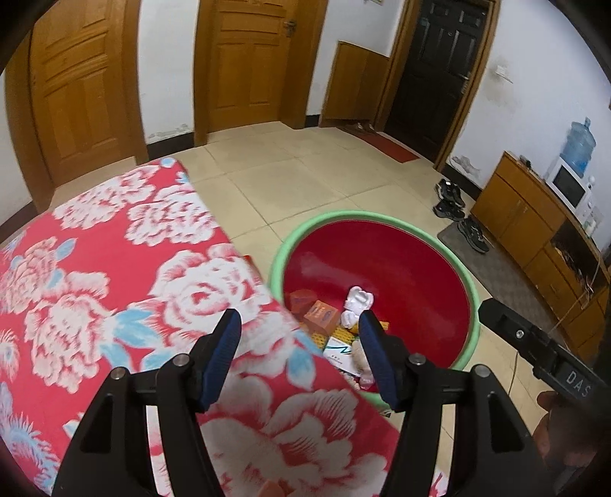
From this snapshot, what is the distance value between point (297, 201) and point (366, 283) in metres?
0.841

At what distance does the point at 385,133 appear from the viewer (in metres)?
2.304

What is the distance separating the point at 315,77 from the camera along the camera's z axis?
157.3 centimetres

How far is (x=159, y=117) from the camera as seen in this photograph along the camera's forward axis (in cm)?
111.9

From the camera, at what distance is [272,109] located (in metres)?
1.840

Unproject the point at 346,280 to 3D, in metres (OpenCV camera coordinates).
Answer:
(0.079, 0.048, 0.412)

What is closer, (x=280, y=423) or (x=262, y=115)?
(x=280, y=423)

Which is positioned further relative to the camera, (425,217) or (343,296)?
(425,217)

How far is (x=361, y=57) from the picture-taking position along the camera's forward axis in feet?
5.066

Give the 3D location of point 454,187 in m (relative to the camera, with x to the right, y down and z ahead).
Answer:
(1.136, -0.491, 1.446)

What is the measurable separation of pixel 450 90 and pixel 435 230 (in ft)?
5.072

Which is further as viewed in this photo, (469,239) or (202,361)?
(469,239)

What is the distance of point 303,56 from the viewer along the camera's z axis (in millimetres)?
1406

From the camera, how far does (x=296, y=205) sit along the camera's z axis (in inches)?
45.62

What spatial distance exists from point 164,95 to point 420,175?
198.8cm

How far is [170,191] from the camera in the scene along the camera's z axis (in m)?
0.248

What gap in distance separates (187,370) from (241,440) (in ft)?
0.270

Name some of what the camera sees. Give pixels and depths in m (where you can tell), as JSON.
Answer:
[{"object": "red bin", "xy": [386, 264], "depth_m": 0.359}, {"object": "microwave", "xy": [569, 187]}, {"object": "red cloth", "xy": [115, 275], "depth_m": 0.162}, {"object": "crumpled white tissue", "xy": [357, 302], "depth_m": 0.431}, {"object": "water jug", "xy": [581, 143]}, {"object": "tiled floor", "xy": [290, 180], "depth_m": 1.301}]
